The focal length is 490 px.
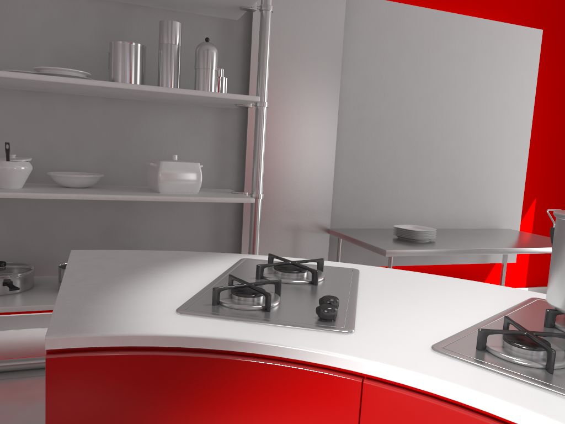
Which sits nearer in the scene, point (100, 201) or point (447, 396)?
point (447, 396)

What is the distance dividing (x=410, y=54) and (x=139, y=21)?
1.78 m

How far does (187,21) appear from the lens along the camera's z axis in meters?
2.82

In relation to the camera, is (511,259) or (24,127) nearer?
(24,127)

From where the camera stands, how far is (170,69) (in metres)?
2.38

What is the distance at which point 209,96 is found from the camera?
2.35 m

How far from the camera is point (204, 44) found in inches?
94.0

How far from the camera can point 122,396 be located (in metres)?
0.73

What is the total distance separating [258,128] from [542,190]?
9.58ft

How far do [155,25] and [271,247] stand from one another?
4.82 feet

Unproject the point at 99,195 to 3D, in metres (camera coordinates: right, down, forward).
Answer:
(-0.84, -0.07, 2.24)

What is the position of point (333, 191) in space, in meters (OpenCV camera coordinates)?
(0.34, -0.14, 3.28)

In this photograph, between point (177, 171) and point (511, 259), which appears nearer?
point (177, 171)

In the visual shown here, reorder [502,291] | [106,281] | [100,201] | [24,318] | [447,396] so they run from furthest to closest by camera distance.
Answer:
1. [24,318]
2. [100,201]
3. [502,291]
4. [106,281]
5. [447,396]

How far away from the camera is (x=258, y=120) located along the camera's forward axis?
2.70m

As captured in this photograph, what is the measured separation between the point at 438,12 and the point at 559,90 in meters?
1.60

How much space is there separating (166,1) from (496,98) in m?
2.46

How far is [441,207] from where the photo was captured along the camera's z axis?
3.60 metres

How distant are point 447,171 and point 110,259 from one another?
292cm

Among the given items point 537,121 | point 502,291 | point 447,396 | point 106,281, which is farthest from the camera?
point 537,121

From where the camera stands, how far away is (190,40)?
284cm

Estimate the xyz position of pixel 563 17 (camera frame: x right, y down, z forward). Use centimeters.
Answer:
(237, -164, 414)

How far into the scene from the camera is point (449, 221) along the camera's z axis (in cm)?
364
